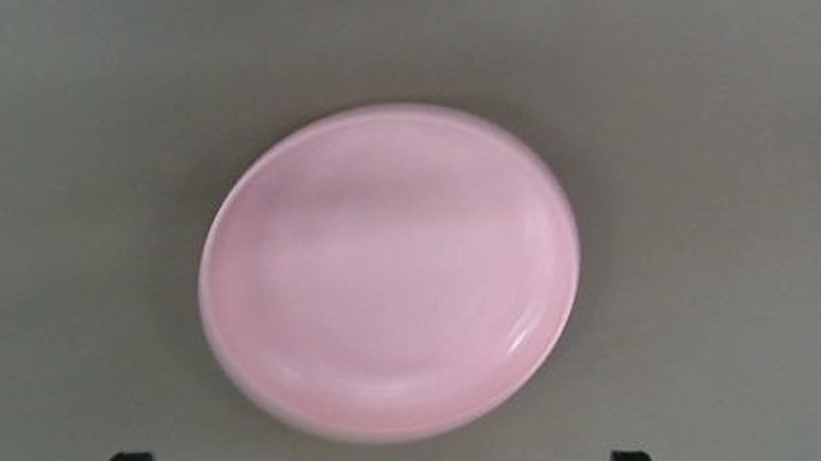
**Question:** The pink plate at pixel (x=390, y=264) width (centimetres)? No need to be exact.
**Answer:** That'd be about 20 centimetres.

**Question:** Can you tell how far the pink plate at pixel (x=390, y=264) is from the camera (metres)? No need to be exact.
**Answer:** Maybe 0.42 metres.

